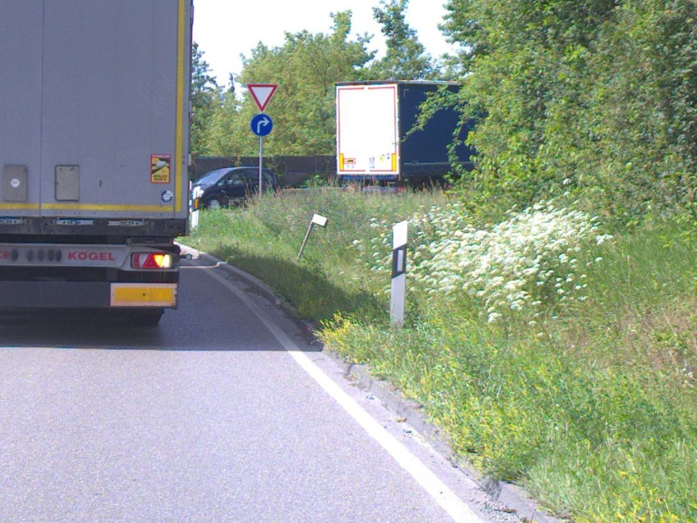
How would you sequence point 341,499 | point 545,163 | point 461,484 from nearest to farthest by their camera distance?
point 341,499 → point 461,484 → point 545,163

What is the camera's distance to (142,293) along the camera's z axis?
18559mm

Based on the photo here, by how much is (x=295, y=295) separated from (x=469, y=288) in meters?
1.95

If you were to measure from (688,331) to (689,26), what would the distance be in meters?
6.26

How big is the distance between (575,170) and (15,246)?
40.2 ft

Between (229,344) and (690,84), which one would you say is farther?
(690,84)

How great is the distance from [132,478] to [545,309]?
11.1 metres

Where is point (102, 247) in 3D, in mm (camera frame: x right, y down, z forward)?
(-2457, -141, 21953)

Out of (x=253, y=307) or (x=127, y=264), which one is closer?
(x=127, y=264)

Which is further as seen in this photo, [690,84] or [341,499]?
[690,84]

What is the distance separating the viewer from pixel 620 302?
68.0 feet

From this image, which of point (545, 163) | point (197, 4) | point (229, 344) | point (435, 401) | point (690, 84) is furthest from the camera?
point (545, 163)

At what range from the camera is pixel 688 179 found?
2327cm

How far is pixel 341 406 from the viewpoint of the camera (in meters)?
14.8

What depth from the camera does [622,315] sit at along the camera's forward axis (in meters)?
19.6

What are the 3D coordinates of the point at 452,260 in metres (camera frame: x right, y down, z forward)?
(1.23, -0.01, 26.12)

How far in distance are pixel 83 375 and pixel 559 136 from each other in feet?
59.4

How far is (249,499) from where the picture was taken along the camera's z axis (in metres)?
10.5

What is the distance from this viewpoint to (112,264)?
18669mm

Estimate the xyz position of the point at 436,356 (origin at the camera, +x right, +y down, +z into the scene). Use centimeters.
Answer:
(64, 68, 1601)

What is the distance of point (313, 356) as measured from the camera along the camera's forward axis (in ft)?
61.7

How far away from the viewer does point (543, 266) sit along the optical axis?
874 inches

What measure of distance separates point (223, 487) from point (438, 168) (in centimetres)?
5799
